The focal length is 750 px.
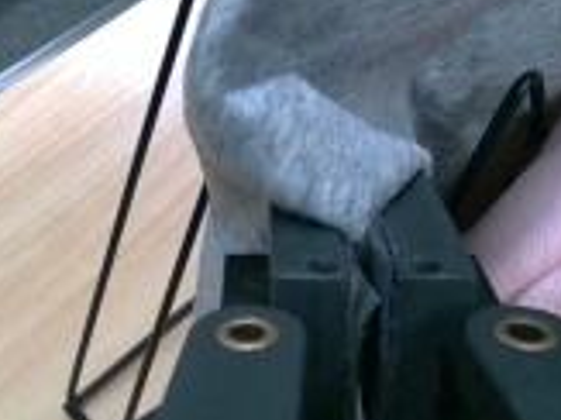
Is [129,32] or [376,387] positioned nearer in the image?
[376,387]

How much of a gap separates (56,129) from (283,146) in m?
0.30

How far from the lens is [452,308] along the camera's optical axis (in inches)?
3.18

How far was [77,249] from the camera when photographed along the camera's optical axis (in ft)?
1.09

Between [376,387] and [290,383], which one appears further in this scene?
[376,387]

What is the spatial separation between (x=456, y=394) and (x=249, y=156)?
0.126 feet

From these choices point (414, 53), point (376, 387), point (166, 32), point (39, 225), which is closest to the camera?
point (376, 387)

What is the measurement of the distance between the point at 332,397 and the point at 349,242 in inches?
0.76

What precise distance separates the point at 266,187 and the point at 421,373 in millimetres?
31

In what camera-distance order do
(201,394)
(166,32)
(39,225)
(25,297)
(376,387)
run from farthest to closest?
1. (166,32)
2. (39,225)
3. (25,297)
4. (376,387)
5. (201,394)

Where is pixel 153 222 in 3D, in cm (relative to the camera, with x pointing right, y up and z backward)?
(-5.8, -0.5, -34.1)

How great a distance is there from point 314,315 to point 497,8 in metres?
0.07

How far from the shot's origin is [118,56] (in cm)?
40.5

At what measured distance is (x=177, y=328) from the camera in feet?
1.01

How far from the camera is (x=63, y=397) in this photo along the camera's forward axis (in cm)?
29.3

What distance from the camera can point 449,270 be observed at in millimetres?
82

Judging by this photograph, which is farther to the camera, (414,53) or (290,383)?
(414,53)

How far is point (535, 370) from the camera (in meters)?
0.07

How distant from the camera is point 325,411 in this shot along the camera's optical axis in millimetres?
84

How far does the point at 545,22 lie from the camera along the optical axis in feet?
0.45

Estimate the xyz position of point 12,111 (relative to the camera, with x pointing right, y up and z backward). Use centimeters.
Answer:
(-13.9, 5.1, -38.1)

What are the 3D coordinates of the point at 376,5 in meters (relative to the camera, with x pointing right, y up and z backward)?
(0.013, 0.028, -0.100)
